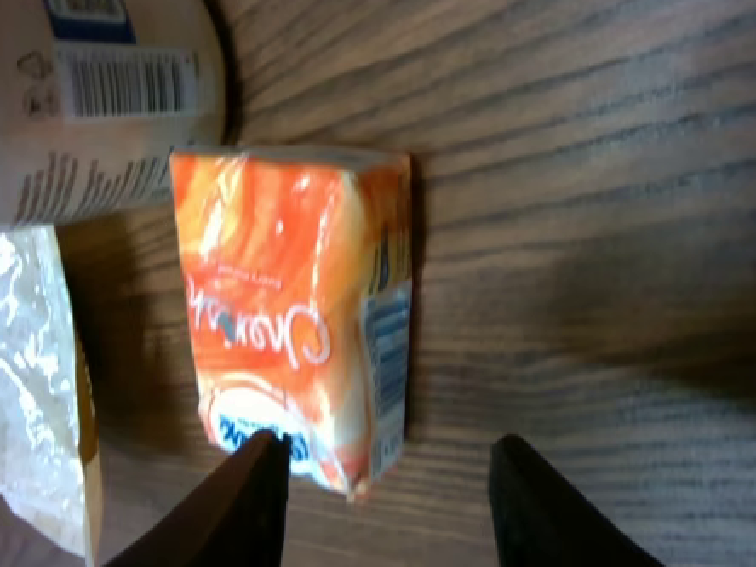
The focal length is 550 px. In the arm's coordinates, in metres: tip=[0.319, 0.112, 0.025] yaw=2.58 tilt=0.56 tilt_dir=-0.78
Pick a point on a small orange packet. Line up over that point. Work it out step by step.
Small orange packet: at (290, 211)
Where the gripper would land: (477, 371)
Gap right in the image: about -0.028 m
Gap up in the image: about 0.038 m
Image right, in the arm's axes = (cos(yaw), sin(yaw)) = (cos(2.58), sin(2.58)) = (-0.846, 0.533)
Image up, in the arm's axes = (-sin(yaw), cos(yaw)) = (-0.533, -0.846)
Move = gap right * image right + gap up * image up = -0.028 * (-0.846, 0.533) + 0.038 * (-0.533, -0.846) = (0.003, -0.047) m
Goal = tip + move = (0.319, 0.112) + (0.003, -0.047) = (0.322, 0.065) m
Distance to move = sqrt(0.003^2 + (-0.047)^2) = 0.047 m
Lined up before moving (within 0.02 m)? 0.047 >= 0.02, so no
